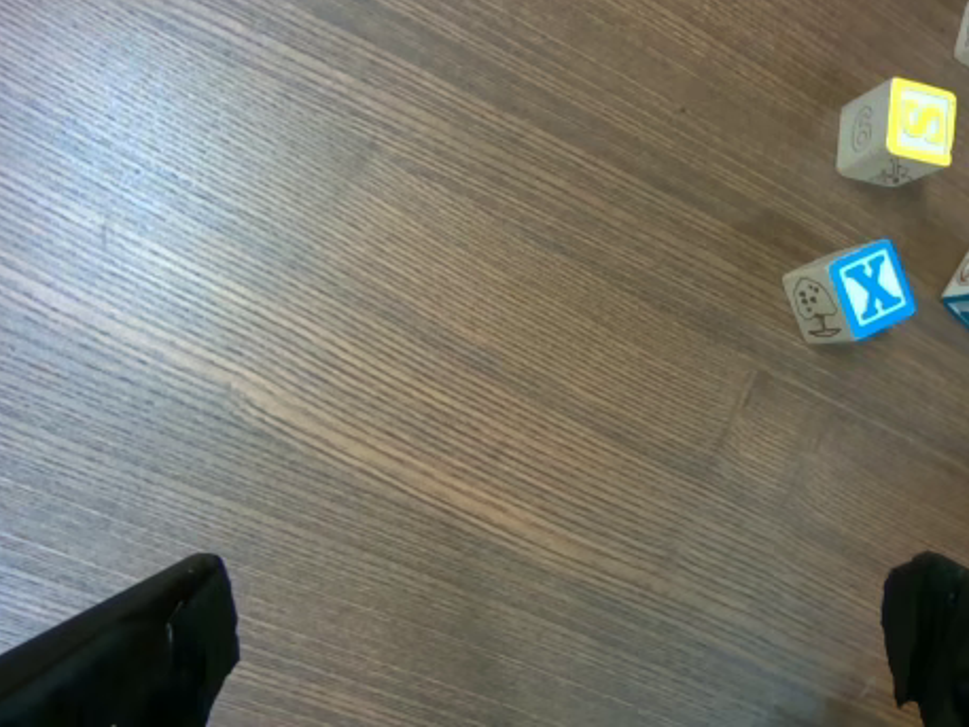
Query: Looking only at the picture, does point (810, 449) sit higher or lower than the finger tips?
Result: Point (810, 449) is higher in the picture.
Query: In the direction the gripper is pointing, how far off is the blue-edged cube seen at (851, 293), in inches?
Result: Around 6.3 inches to go.
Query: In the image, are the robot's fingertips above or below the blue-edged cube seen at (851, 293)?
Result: The robot's fingertips appear below the blue-edged cube seen at (851, 293) in the image.
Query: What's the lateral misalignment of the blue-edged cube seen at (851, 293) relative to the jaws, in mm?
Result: 101 millimeters to the right, roughly.
